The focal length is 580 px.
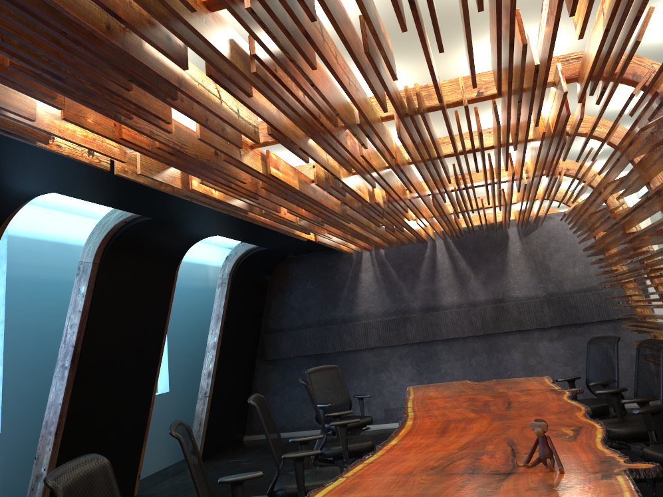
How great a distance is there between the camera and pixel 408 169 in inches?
214

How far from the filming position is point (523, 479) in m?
3.16

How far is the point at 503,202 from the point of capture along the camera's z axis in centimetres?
766

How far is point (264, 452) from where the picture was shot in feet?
31.2

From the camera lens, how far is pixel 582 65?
11.7 feet

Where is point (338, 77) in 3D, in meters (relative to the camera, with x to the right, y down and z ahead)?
(0.04, -0.88, 2.94)

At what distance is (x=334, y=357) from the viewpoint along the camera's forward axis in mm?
10562

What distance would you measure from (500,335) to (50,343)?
6.66m

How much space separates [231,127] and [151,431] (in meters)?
6.62

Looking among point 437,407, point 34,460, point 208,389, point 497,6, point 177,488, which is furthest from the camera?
point 208,389

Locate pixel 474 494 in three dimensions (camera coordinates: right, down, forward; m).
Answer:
(0.69, 1.17, 3.02)

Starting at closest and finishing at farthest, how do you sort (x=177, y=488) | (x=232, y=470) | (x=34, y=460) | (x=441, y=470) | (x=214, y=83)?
(x=214, y=83)
(x=441, y=470)
(x=34, y=460)
(x=177, y=488)
(x=232, y=470)

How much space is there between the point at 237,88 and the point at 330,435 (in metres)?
5.48

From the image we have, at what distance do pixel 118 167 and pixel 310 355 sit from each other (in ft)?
23.1

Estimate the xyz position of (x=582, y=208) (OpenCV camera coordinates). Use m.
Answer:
(3.04, -0.49, 7.04)

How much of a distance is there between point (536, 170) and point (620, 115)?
5.80 ft

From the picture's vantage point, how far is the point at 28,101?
301 cm

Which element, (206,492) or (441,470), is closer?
(441,470)

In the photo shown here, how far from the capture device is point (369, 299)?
10.5 m

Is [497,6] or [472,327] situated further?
[472,327]

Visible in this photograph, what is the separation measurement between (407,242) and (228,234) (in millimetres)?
3602

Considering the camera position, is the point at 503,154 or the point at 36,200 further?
the point at 36,200

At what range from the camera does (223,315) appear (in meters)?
9.47
